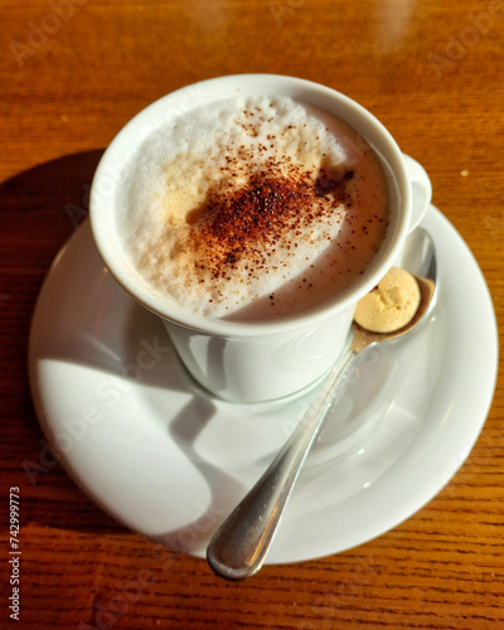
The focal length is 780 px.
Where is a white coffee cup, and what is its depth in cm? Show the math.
Location: (274, 339)
Edge pixels: (253, 400), (263, 74)
Size in pixels = sqrt((263 - 253)^2 + (400 - 74)^2) = 326 px
Real size ≈ 9.7 cm
Distance = focal length * real size / size in pixels = 780 * 9.7 / 326 = 23.2 cm
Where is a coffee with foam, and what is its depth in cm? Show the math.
Location: (253, 209)
Edge pixels: (117, 222), (387, 194)
Size in pixels = sqrt((387 - 117)^2 + (222 - 194)^2) = 271 px
Real size ≈ 7.9 cm
Distance = focal length * real size / size in pixels = 780 * 7.9 / 271 = 22.7 cm
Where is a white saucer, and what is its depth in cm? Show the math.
Location: (229, 445)
Edge pixels: (37, 407), (483, 422)
Size in pixels = sqrt((483 - 37)^2 + (422 - 407)^2) = 446 px
Real size ≈ 13.8 cm
Distance = focal length * real size / size in pixels = 780 * 13.8 / 446 = 24.1 cm
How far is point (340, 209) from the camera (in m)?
0.23
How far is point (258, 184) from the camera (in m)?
0.23
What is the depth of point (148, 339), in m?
0.27
